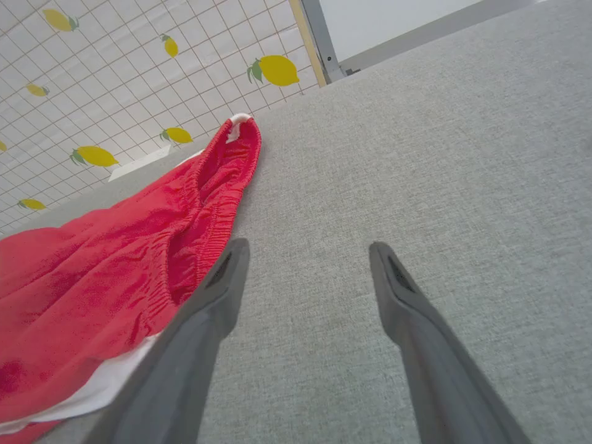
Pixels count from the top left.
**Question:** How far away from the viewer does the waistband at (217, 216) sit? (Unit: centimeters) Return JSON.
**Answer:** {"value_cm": 21.1}

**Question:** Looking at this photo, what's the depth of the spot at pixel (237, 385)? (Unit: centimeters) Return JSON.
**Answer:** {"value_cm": 15.4}

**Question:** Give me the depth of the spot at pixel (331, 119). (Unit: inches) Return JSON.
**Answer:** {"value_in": 10.3}

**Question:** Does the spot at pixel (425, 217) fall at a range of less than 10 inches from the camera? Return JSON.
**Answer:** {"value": true}

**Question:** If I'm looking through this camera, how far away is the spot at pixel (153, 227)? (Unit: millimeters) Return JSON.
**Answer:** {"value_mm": 219}

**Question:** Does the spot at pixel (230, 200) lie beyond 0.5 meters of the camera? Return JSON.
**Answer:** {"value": false}

